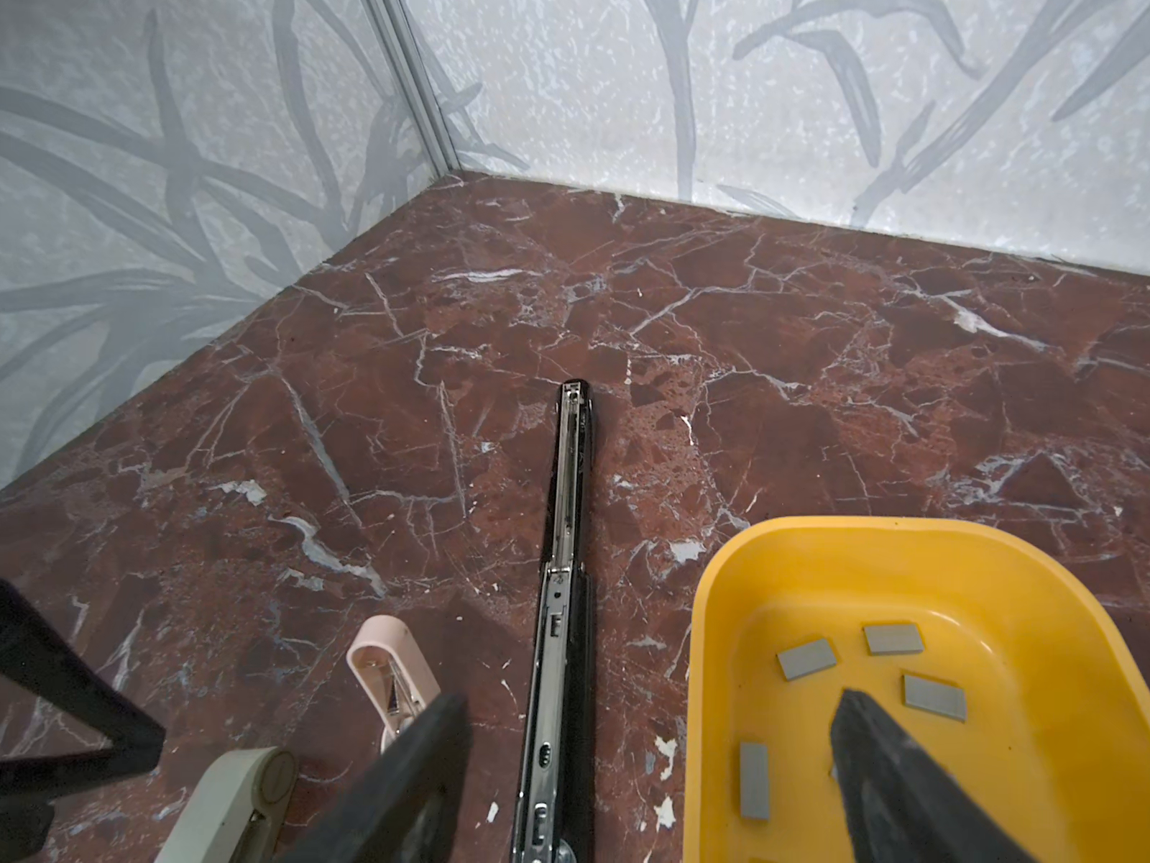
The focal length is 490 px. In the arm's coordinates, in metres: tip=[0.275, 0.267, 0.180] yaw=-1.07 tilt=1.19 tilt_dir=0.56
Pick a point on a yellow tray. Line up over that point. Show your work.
Yellow tray: pixel (1063, 753)
Spot straight below the gripper: (682, 793)
Offset right in the picture: about 0.159 m
Offset up in the picture: about 0.015 m
Picture right, in the arm's axes = (cos(yaw), sin(yaw)) = (cos(-1.07), sin(-1.07)) = (0.480, -0.877)
Picture up, in the arm's axes = (-sin(yaw), cos(yaw)) = (0.877, 0.480)
Move = offset right * picture right + offset up * picture up = 0.159 * (0.480, -0.877) + 0.015 * (0.877, 0.480) = (0.089, -0.132) m
New position = tip + move = (0.275, 0.267) + (0.089, -0.132) = (0.364, 0.135) m
Length of the move = sqrt(0.089^2 + (-0.132)^2) = 0.159 m
Already lined up (within 0.02 m)? 0.159 >= 0.02, so no
